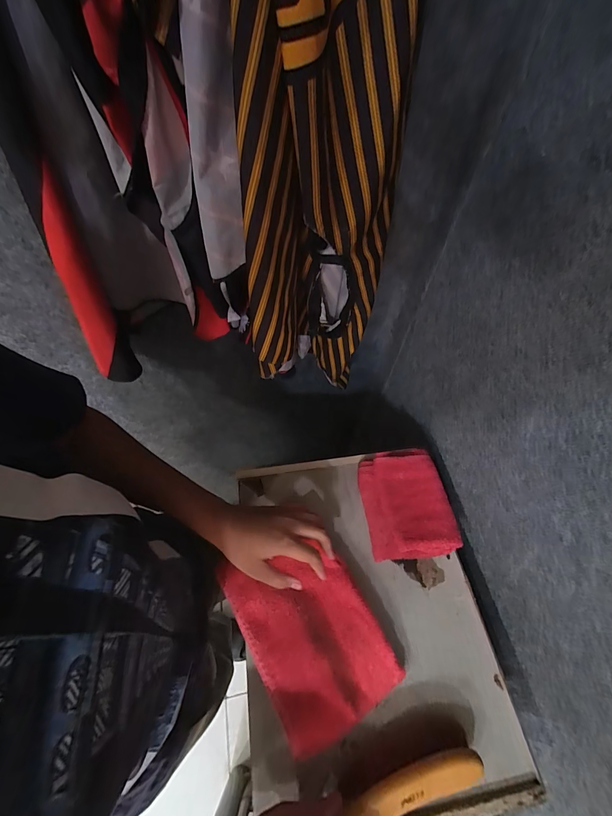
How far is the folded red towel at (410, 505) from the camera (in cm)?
47.9
